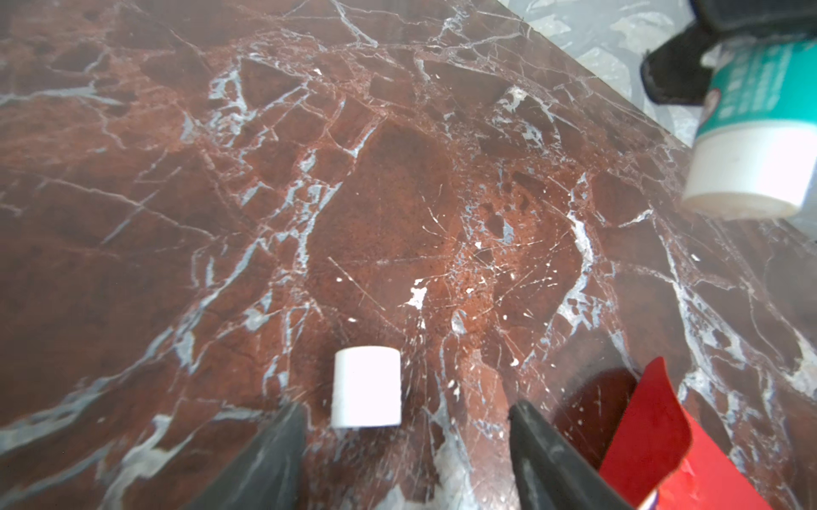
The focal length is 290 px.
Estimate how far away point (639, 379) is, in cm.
15.4
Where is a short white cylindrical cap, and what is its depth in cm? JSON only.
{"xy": [365, 388], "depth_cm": 9.3}
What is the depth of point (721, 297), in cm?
21.4
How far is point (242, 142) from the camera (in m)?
0.15
